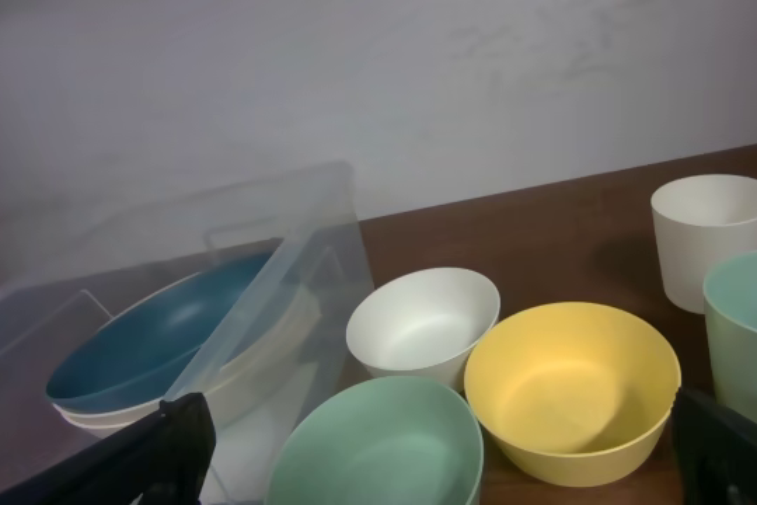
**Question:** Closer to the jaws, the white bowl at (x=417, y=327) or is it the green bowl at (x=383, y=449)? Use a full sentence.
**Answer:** Relative to the fingertips, the closer of the white bowl at (x=417, y=327) and the green bowl at (x=383, y=449) is the green bowl.

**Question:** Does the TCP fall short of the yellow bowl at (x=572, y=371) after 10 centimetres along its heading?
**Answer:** Yes.

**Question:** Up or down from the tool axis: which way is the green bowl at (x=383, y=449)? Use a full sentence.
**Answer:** To aim directly at the green bowl at (x=383, y=449), the end effector must shift, in its own frame, down.

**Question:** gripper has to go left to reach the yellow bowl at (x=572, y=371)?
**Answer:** No.

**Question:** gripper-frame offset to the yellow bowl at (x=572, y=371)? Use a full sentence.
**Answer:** The TCP reaches the yellow bowl at (x=572, y=371) after a tool-frame translation of 9.8 centimetres to the right, 13.6 centimetres down and 18.2 centimetres forward.

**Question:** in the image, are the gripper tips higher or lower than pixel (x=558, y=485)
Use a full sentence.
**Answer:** The gripper tips are higher in the image.

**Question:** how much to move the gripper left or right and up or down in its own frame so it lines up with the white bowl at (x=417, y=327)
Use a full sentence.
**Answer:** The sideways and vertical offset from the gripper's axis to the white bowl at (x=417, y=327) is 1.4 centimetres to the left and 15.6 centimetres down.

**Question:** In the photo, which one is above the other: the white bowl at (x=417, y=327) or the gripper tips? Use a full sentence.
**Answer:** The white bowl at (x=417, y=327) appears above the gripper tips in the photo.

